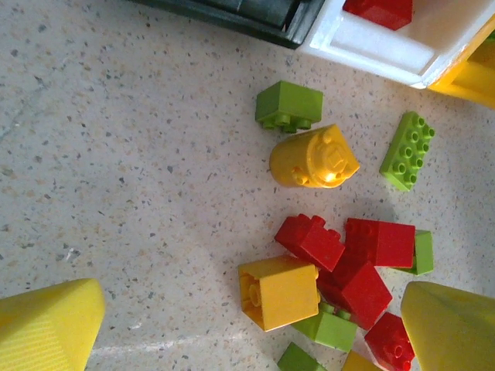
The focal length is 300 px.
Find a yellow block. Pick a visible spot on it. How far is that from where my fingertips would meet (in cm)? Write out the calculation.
Where the fingertips would meet: at (251, 295), depth: about 9.3 cm
Yellow block: at (279, 293), depth: about 17.5 cm
Ahead = object depth - fingertip depth = 17.5 - 9.3 = 8.2 cm
Right of the fingertips: about 1.7 cm
Down from the fingertips: about 2.9 cm
Total distance = sqrt(ahead^2 + right^2 + down^2) = sqrt(8.2^2 + 1.7^2 + 2.9^2) = 8.9 cm
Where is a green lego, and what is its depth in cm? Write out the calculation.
Position in the image: (410, 146)
Opposite edges: (393, 184), (422, 117)
Size in the image = sqrt((422 - 393)^2 + (184 - 117)^2) = 73 px
True size: about 6.4 cm
Distance from the camera = focal length * true size / size in the image = 300 * 6.4 / 73 = 26.3 cm
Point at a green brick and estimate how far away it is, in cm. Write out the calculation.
Position in the image: (329, 328)
Opposite edges: (318, 343), (333, 308)
Size in the image = sqrt((333 - 318)^2 + (343 - 308)^2) = 38 px
True size: about 2.6 cm
Distance from the camera = focal length * true size / size in the image = 300 * 2.6 / 38 = 20.5 cm
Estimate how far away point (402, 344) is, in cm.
23.0
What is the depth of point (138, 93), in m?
0.174
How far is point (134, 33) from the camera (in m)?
0.173
